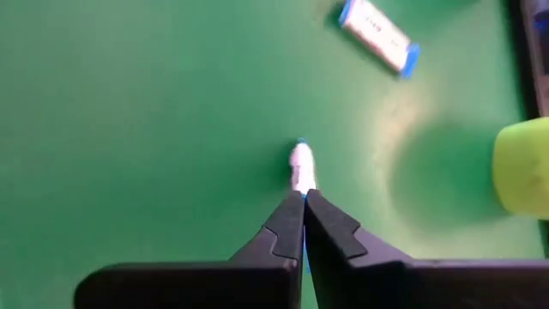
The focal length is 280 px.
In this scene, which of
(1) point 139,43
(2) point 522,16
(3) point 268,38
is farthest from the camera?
(2) point 522,16

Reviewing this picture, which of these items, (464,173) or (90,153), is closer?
(90,153)

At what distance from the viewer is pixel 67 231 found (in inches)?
5.04

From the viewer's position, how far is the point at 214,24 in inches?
6.70

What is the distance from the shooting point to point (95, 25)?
13.9 cm

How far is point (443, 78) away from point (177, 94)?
267 millimetres

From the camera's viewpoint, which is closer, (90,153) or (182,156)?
(90,153)

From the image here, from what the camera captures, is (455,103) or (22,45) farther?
(455,103)

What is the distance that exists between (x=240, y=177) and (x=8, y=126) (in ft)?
0.364

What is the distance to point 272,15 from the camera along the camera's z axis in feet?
0.627

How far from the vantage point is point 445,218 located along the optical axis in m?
0.272

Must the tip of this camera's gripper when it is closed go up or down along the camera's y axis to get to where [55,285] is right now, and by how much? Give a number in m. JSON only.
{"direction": "down", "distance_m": 0.040}

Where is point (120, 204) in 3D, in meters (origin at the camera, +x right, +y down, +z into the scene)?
(-0.080, 0.025, 0.139)

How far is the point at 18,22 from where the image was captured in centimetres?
12.5

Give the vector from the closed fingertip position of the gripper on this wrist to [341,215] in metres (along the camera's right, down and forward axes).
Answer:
(0.007, -0.001, -0.029)

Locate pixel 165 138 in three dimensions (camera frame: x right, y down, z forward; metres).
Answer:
(-0.063, -0.009, 0.152)

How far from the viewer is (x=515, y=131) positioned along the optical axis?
0.318 metres

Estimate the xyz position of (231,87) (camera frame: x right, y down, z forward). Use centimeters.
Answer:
(-3.0, -4.2, 17.3)

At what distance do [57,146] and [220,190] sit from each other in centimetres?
8.2

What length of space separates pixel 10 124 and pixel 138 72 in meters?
0.059

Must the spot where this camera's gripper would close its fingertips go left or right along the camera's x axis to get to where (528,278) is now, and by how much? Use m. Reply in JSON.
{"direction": "right", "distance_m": 0.021}

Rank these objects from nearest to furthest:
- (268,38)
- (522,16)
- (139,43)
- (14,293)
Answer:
(14,293) → (139,43) → (268,38) → (522,16)

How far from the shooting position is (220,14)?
0.172m

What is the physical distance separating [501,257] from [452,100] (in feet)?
0.628

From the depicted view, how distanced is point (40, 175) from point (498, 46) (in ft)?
1.564

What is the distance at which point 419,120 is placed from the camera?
263 millimetres

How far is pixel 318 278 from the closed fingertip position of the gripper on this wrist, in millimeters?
33
